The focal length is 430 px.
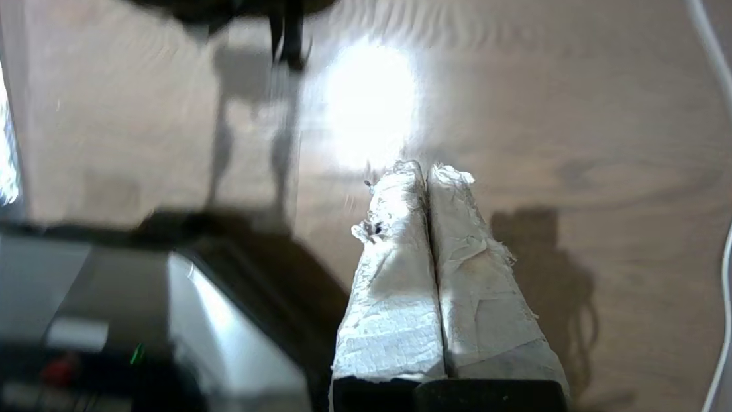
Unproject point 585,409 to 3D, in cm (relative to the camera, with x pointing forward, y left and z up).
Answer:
(59.9, -31.5, -29.1)

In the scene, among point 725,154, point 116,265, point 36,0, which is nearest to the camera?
point 116,265

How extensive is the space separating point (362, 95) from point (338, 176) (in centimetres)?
11.6

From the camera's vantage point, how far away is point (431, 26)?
1.844 ft

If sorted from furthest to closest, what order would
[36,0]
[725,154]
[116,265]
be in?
[36,0] → [725,154] → [116,265]

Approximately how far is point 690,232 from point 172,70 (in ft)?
2.441

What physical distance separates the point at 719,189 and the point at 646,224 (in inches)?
3.91

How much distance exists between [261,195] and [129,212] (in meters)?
0.213

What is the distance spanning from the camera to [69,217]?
68.9cm

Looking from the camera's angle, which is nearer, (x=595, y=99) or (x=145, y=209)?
(x=595, y=99)

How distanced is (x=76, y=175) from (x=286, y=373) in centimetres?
49.9

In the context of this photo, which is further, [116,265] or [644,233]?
[644,233]

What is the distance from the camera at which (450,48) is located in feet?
1.840

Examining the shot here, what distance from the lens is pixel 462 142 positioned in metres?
0.569

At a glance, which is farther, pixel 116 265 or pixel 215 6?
pixel 215 6

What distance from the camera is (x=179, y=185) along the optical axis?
2.118 ft

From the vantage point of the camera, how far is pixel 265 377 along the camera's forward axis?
1.345ft

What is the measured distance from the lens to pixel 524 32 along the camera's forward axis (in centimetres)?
54.3

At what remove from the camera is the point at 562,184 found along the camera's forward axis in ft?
1.815

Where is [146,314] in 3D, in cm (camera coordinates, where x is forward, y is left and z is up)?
(42.6, 21.2, -10.5)

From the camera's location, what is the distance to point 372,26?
0.575 metres

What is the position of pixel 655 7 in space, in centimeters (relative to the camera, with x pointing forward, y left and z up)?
(51.5, -36.4, 24.9)

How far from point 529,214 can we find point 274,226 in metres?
0.357
